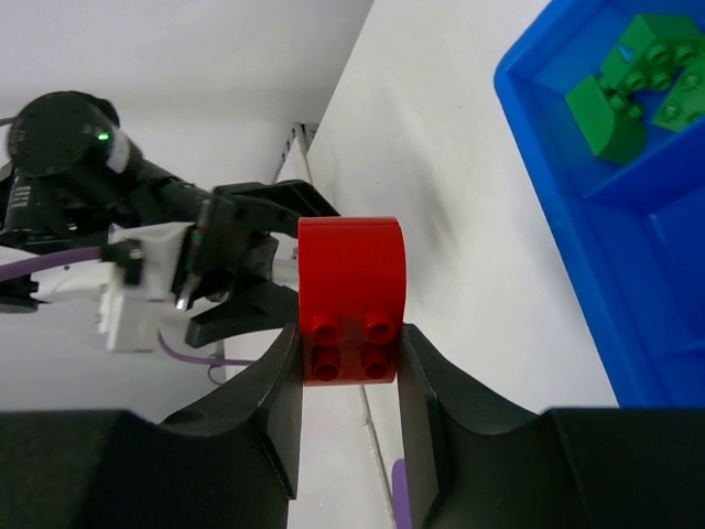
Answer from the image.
What's the glossy red lego's width in cm? Roughly is fine. Answer: 3
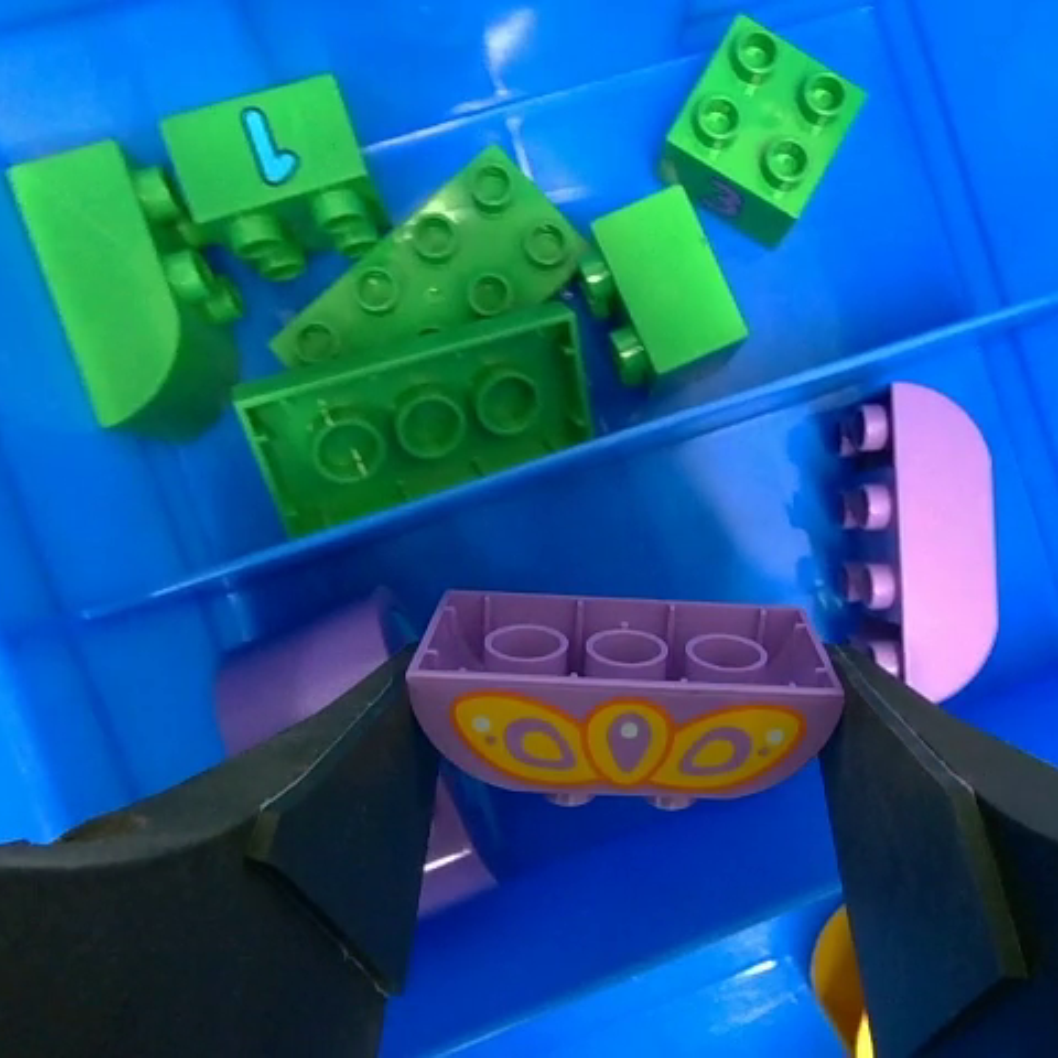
What's the green lego @ (765,120)'s width in cm? Roughly is fine. Answer: 3
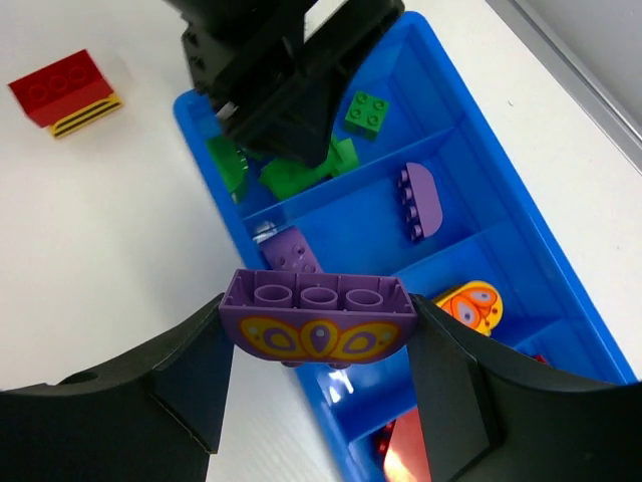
What's the red lego @ (58,90)'s width in cm? Roughly is fine. Answer: 6
